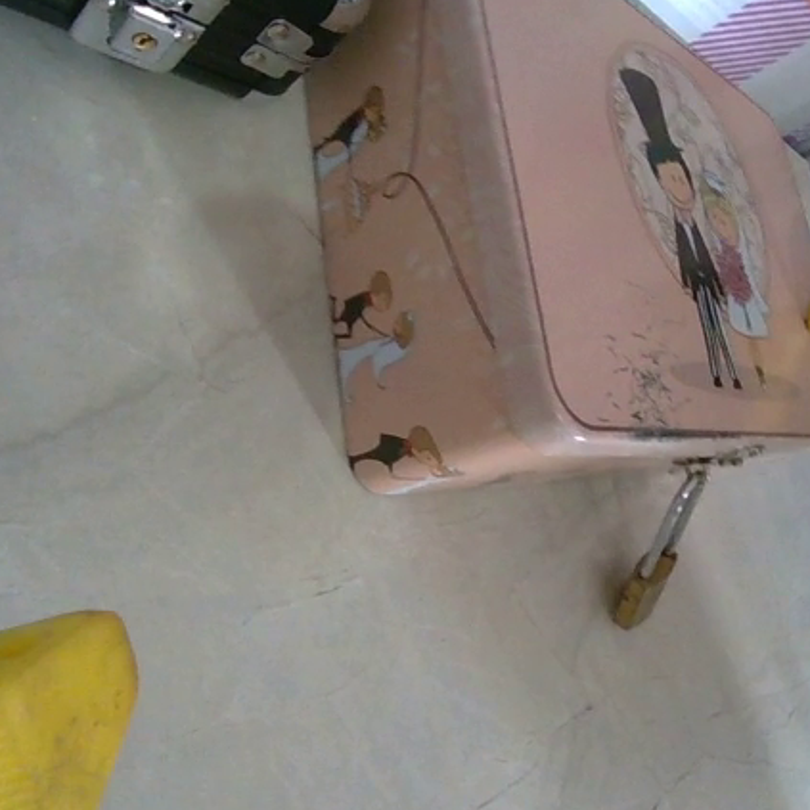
1. If the robot's other arm moved the tiny brass padlock into line with this gripper, toward which side of the image would it move it?
[A] right
[B] left
B
2. Relative to the tiny brass padlock, is the pink tin located at column 552, row 196 farther from or closer to the camera?
[A] closer
[B] farther
A
3. To line up sideways with the pink tin located at column 552, row 196, should the gripper move to the left or to the right?
[A] right
[B] left
A
4. Toward the pink tin located at column 552, row 196, does the tiny brass padlock need to move up or down in the image?
[A] up
[B] down
A
